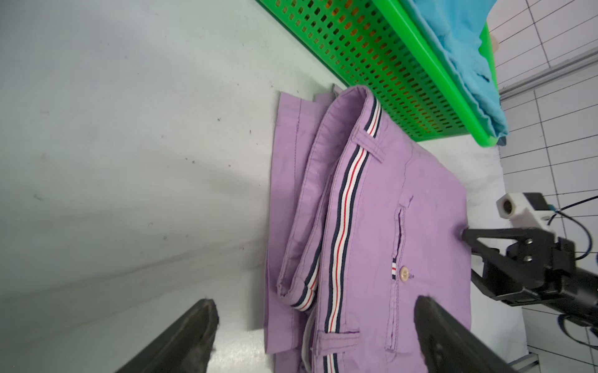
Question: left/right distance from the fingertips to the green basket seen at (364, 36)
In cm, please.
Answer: The lateral offset of the green basket seen at (364, 36) from the gripper fingertips is 5.7 centimetres to the right.

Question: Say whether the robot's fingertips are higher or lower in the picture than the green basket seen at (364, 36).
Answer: In the picture, the robot's fingertips appear lower than the green basket seen at (364, 36).

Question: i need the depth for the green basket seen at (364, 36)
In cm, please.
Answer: Looking through the camera, the green basket seen at (364, 36) is about 19.1 centimetres away.

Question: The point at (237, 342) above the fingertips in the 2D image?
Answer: No.

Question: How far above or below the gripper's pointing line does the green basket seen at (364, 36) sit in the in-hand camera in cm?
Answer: In the tool frame, the up-or-down offset from the tool line to the green basket seen at (364, 36) is 11.6 centimetres up.

